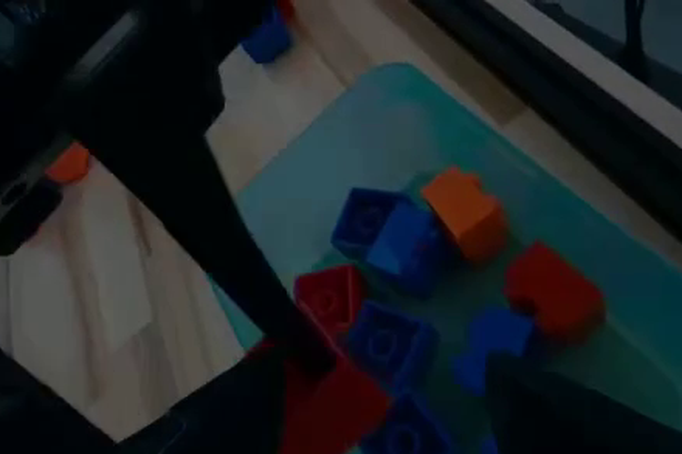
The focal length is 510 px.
Prompt: After going 20 cm forward, am I still short of the small blue cube at <499, 330>?
Options: No | Yes
Response: No

Prompt: The larger blue block at <409, 250> — how far ahead of the fingertips along the approach axis?
Options: 6 cm | 39 cm | 21 cm | 11 cm
Response: 11 cm

Prompt: how far sideways is the larger blue block at <409, 250> from the tool tip
Roughly is fine.
Response: Right by 2 cm.

Prompt: What's the left-right separation from the fingertips to the small blue cube at <499, 330>?
Options: left by 5 cm | right by 5 cm
Response: right by 5 cm

